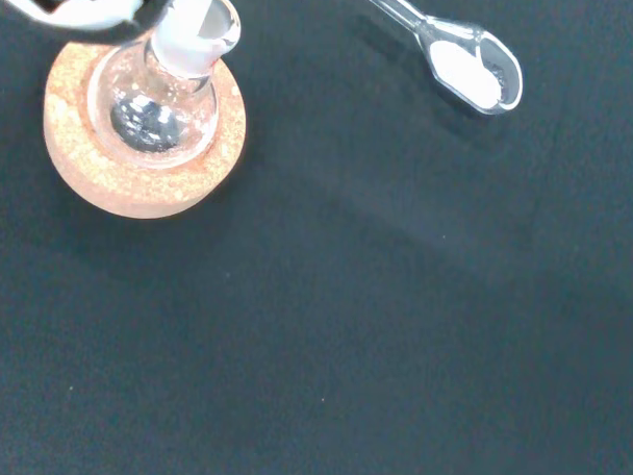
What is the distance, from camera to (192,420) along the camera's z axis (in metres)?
0.27

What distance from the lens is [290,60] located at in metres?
0.32

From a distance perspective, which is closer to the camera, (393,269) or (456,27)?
(393,269)

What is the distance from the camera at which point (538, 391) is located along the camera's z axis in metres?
0.35

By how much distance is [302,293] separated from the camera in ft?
1.00

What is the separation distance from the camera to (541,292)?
1.197 ft

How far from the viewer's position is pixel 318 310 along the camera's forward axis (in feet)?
1.00

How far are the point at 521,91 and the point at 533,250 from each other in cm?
9.3

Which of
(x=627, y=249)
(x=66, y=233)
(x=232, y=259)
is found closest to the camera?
(x=66, y=233)

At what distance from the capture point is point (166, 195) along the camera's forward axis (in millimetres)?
255

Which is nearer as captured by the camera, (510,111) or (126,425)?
(126,425)

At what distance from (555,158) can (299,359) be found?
20.6cm

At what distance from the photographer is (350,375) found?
307 millimetres

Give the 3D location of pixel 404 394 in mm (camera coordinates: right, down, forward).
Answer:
(44, 78, 317)

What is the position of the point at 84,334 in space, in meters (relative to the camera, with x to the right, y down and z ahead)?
(-0.094, 0.040, 0.262)

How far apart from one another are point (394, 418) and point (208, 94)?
0.18 m

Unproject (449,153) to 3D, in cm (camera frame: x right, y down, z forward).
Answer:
(7.4, -4.7, 35.4)

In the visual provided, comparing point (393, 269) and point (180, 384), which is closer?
point (180, 384)

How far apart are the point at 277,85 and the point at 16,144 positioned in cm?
12.2

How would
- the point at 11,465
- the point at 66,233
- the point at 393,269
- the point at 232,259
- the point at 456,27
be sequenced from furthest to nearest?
the point at 456,27
the point at 393,269
the point at 232,259
the point at 66,233
the point at 11,465

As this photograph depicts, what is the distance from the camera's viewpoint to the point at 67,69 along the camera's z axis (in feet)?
0.82

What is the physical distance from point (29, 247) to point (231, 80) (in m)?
0.11

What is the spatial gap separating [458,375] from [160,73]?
213 millimetres
